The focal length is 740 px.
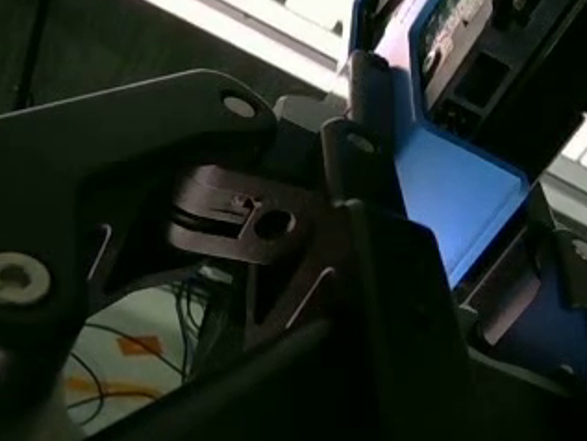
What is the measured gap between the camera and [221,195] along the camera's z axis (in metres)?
0.110

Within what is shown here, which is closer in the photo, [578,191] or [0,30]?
[578,191]

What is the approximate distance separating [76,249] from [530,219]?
0.083 m

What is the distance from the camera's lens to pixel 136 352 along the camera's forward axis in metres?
1.541

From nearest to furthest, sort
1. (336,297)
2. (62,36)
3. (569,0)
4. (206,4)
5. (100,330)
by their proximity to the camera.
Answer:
(336,297) → (569,0) → (206,4) → (62,36) → (100,330)

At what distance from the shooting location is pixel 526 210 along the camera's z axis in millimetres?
132

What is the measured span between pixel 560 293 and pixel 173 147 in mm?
62

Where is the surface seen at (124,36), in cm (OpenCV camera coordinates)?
(-29.3, -32.5, 131.4)

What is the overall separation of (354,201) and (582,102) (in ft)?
0.164

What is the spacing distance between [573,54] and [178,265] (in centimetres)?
7.3

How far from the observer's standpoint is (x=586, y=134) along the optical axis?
1.472 ft

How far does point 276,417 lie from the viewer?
0.073 metres

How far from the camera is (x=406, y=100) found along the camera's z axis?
13.7 centimetres

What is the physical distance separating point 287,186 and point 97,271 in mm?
30

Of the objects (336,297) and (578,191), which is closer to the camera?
(336,297)

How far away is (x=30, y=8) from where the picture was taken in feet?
4.284

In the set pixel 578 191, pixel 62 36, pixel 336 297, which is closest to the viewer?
pixel 336 297

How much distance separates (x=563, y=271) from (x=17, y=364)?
0.081m

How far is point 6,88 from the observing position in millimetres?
1402

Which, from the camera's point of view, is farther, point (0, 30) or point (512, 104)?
point (0, 30)

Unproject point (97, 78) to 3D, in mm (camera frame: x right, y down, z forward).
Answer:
(-353, -259, 1369)

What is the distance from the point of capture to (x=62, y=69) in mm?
1365

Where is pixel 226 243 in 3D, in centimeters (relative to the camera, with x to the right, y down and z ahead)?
(-1.0, 0.3, 11.5)
